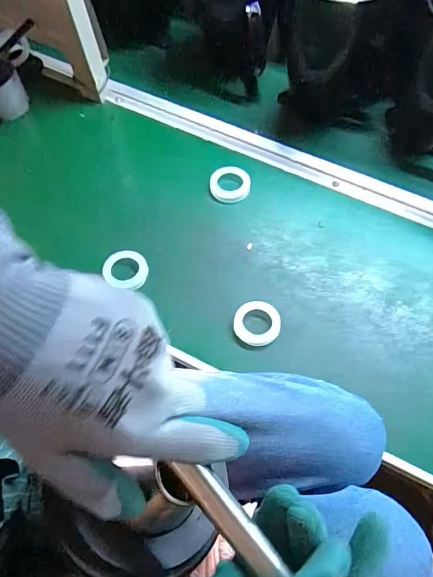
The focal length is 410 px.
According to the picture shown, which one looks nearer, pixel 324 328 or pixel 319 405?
pixel 319 405

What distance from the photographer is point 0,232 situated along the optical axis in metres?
0.18

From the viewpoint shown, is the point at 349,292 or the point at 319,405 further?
the point at 349,292

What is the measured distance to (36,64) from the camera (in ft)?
2.52

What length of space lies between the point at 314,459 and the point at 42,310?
25.3 cm

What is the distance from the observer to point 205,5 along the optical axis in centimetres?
73.6

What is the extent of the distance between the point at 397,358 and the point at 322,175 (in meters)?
0.30

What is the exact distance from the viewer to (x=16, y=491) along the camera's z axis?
0.32 m

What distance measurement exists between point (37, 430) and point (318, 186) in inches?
21.70

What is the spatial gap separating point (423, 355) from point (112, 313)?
436mm

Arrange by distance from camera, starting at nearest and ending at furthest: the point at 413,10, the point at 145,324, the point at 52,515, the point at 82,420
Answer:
the point at 82,420 → the point at 145,324 → the point at 52,515 → the point at 413,10

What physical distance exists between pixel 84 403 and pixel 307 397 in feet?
0.76

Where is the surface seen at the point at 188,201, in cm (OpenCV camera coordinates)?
(-3.9, -12.3, 64.7)

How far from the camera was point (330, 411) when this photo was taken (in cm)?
33.2

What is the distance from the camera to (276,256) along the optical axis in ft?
1.84

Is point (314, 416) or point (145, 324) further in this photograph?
point (314, 416)

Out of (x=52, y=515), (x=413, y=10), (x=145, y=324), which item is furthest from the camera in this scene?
(x=413, y=10)

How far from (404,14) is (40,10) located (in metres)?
0.53

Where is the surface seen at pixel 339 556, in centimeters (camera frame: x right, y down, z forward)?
(6.7, 14.7, 19.8)

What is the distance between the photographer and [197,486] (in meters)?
0.20

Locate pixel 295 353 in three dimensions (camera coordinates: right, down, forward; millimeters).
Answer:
(100, 85, 495)

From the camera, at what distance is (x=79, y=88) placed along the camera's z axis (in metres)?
0.73

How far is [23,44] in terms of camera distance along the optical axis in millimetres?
766
